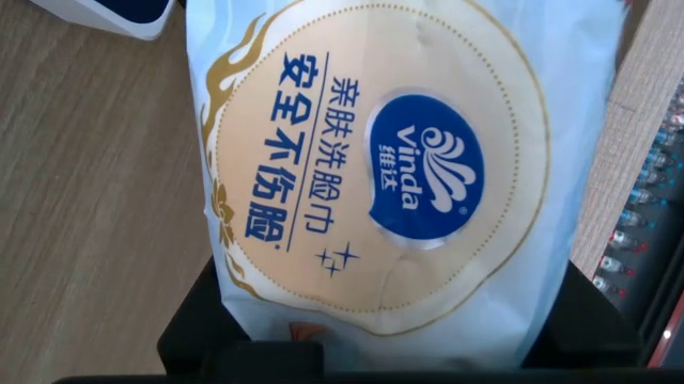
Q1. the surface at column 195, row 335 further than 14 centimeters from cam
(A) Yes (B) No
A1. (B)

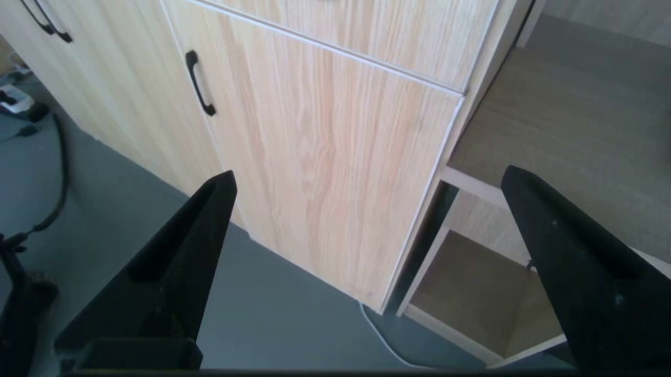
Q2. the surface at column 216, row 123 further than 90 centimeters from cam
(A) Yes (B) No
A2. (B)

